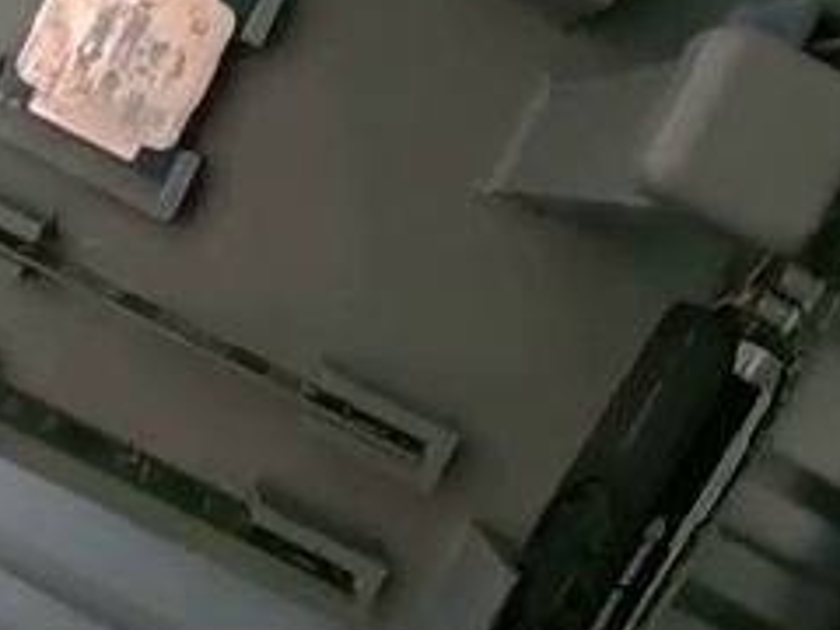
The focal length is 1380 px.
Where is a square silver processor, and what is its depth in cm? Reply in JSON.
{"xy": [127, 40], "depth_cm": 32.9}
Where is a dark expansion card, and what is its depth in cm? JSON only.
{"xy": [666, 463], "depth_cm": 28.2}
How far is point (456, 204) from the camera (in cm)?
34.7
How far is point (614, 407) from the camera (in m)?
0.322
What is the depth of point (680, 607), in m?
0.364
